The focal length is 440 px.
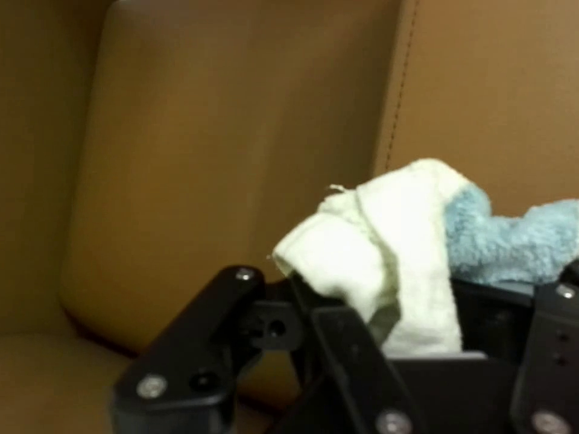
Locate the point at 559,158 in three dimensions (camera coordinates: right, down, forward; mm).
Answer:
(91, -20, 150)

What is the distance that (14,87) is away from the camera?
571 millimetres

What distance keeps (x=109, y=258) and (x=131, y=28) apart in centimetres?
32.2

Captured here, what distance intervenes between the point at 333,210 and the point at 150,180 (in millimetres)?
462

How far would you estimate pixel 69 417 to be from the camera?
415 mm

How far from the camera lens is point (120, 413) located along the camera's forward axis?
0.08 metres

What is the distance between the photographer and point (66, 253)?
64.9cm

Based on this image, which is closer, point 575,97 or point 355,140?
point 575,97

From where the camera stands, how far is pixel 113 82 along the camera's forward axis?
62.6cm

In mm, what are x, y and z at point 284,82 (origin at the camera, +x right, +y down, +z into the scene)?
(-5, -143, 471)

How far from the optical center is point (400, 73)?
0.598 feet

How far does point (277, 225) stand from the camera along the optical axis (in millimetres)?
460

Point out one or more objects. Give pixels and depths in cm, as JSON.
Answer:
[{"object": "cloth", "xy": [418, 242], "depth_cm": 12.2}]

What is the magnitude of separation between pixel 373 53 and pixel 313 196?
0.15 metres

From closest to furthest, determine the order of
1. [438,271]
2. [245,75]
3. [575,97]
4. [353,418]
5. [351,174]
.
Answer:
[353,418] < [438,271] < [575,97] < [351,174] < [245,75]

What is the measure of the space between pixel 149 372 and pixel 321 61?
1.357ft

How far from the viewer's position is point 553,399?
0.08 meters

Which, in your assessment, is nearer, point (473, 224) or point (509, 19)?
point (473, 224)
